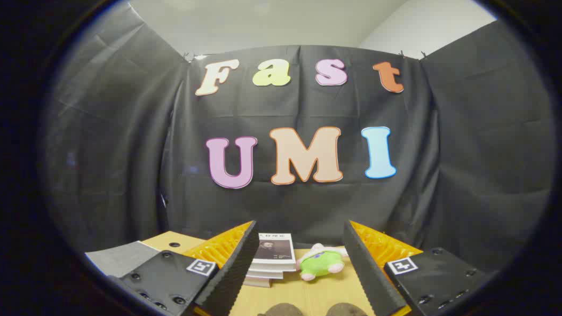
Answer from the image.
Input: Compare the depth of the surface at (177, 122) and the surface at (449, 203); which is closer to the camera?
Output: The surface at (449, 203) sits closer.
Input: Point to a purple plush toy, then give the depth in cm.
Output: I can't spot any purple plush toy.
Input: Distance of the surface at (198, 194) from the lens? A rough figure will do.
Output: The depth is 93 cm.
